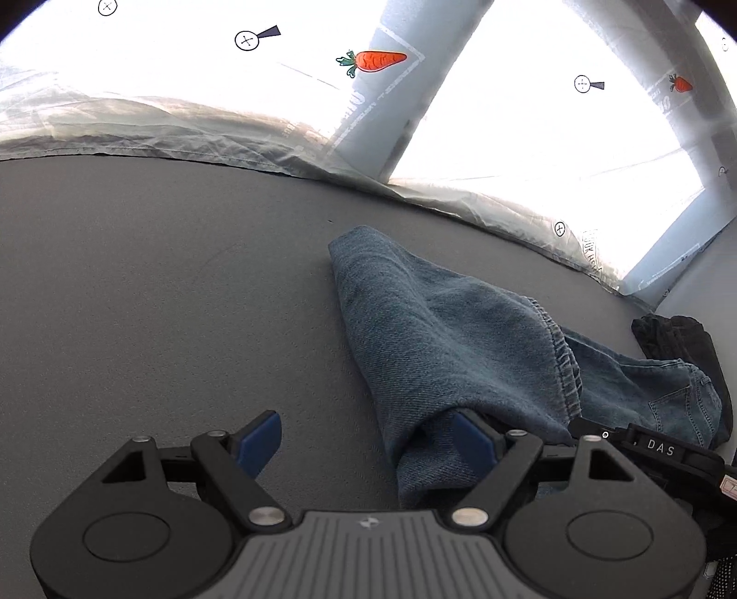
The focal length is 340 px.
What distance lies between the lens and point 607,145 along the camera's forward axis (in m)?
0.360

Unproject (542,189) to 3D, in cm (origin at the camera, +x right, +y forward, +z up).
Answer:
(27.3, 45.0, 22.4)

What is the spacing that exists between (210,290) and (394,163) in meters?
0.282

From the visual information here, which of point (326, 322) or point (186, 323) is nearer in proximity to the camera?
point (186, 323)

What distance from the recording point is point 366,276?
0.801ft

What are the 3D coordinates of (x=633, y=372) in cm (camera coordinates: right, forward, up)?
(38.8, 38.9, -5.7)

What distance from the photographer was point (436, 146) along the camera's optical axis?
37.6 centimetres

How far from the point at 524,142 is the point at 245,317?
1.335 feet

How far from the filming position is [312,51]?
0.270 m

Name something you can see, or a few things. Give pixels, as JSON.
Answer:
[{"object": "dark garment", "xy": [676, 336]}, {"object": "folded jeans", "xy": [442, 342]}]

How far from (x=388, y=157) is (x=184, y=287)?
290mm

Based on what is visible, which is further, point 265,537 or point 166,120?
point 166,120

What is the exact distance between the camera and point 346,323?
247 mm

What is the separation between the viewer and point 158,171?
28.8 centimetres

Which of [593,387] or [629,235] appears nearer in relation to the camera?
[593,387]

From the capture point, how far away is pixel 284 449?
0.607 ft

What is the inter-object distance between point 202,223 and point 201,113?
0.180 meters

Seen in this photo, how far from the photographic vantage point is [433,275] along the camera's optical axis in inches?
11.73
